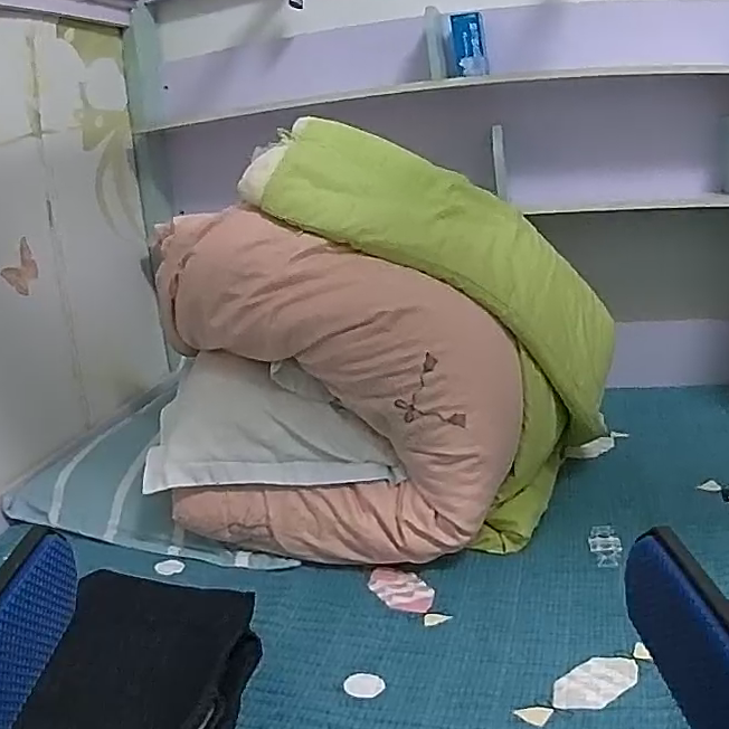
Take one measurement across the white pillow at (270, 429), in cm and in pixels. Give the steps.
Real span ~ 16.5 cm
Edge pixels: (267, 365), (273, 484)
Apparent span = sqrt((273 - 267)**2 + (484 - 365)**2) = 119 px
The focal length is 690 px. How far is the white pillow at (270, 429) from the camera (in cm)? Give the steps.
Distance = focal length * real span / apparent span = 690 * 16.5 / 119 = 95.7 cm
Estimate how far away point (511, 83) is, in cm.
113.5
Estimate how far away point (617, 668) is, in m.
0.618
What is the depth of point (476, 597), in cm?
78.0
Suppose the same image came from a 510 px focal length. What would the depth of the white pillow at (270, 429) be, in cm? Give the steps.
Distance = focal length * real span / apparent span = 510 * 16.5 / 119 = 70.7 cm
